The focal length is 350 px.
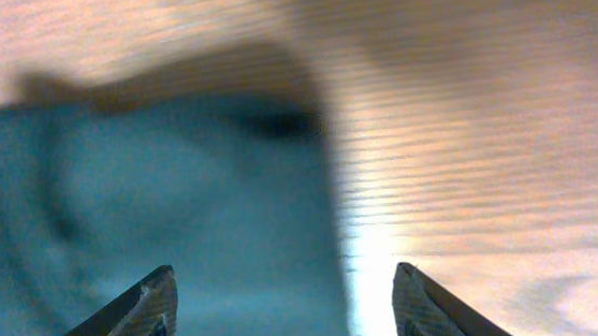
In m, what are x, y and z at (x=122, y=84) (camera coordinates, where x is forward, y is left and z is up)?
(0.173, 0.090, 0.043)

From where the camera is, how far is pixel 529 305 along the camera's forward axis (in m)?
0.202

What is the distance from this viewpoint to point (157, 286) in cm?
8.1

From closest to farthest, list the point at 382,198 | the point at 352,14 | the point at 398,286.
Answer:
the point at 398,286 → the point at 352,14 → the point at 382,198

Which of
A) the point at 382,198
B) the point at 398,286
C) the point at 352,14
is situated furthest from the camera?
the point at 382,198

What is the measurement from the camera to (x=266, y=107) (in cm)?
17.5

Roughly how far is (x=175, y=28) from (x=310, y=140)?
3.39 inches

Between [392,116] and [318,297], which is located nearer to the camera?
[392,116]

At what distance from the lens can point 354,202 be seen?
0.615 ft

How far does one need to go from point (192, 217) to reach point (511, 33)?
18.4cm

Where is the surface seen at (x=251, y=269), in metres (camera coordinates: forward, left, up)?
(0.198, 0.027, -0.058)

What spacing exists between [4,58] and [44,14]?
3.2cm

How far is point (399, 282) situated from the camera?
0.298ft

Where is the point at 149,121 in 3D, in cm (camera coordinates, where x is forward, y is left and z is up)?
(17.6, 7.7, 2.4)

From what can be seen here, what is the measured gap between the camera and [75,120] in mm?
177

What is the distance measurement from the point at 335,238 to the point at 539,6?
14.8cm

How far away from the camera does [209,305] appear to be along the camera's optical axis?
0.203 m

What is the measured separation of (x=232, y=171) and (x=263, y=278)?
0.214 ft

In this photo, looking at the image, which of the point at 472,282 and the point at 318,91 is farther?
the point at 472,282

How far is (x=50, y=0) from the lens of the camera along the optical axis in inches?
6.40

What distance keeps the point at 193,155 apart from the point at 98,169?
5.4 centimetres

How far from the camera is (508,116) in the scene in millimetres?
176

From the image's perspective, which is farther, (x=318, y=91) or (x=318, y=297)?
(x=318, y=297)
